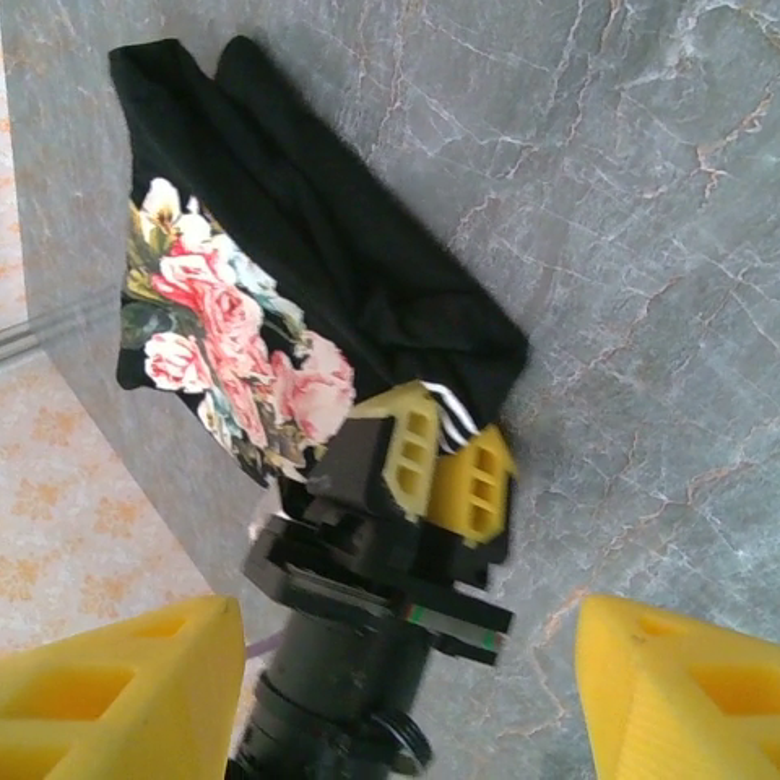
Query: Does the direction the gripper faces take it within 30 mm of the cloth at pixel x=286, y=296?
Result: No
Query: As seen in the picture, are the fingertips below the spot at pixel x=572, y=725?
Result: No
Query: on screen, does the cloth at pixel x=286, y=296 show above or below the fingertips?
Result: Above
